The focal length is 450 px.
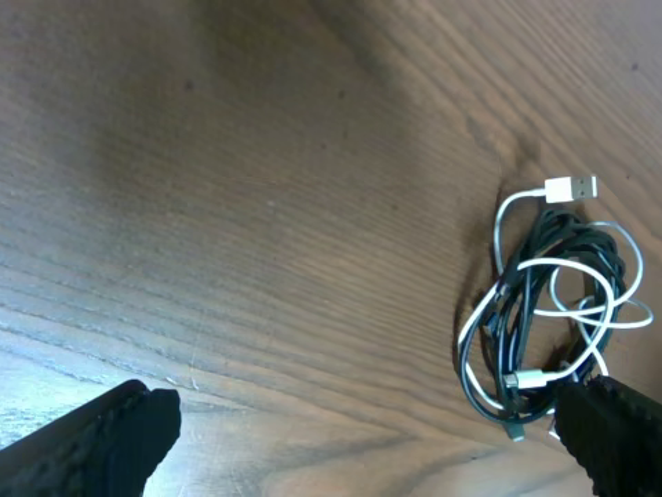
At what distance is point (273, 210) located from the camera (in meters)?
0.220

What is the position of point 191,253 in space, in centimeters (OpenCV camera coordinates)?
(-6.2, 0.2, 20.6)

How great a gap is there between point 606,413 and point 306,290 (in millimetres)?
164

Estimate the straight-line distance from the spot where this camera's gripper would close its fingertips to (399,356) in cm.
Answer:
17.0

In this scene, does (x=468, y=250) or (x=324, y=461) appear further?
(x=468, y=250)

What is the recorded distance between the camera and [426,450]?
0.905 feet

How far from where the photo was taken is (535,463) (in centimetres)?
32.2

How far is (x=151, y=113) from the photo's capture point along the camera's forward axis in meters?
0.194

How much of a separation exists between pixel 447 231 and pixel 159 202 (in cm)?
15.9

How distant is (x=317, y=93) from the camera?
0.223m

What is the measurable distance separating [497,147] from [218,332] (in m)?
0.198

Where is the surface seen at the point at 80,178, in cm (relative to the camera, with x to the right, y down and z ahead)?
(-9.9, -2.8, 18.5)

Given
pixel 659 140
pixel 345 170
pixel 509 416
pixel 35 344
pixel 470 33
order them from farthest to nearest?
pixel 659 140 > pixel 509 416 > pixel 470 33 > pixel 345 170 > pixel 35 344

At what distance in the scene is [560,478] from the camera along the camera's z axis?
337 millimetres

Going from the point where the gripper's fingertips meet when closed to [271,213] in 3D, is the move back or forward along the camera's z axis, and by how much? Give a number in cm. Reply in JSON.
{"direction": "forward", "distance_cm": 12.4}

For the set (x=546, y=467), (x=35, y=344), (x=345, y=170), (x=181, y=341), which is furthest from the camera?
(x=546, y=467)

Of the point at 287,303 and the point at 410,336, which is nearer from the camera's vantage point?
the point at 287,303

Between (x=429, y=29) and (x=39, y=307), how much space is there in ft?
0.760

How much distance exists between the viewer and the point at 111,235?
7.55 inches

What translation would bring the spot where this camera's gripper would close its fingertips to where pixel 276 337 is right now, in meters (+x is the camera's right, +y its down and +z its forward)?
(-0.034, 0.011, 0.131)

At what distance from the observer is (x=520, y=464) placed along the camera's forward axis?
0.315m

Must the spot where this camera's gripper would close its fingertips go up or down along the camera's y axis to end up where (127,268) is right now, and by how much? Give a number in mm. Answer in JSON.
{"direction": "up", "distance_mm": 25}

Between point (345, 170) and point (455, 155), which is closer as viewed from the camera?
point (345, 170)

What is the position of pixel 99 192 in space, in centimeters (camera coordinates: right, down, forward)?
(-9.3, -2.3, 18.9)

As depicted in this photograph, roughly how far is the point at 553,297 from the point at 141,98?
282 mm

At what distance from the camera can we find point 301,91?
0.720 feet

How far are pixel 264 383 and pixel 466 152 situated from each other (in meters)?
0.175
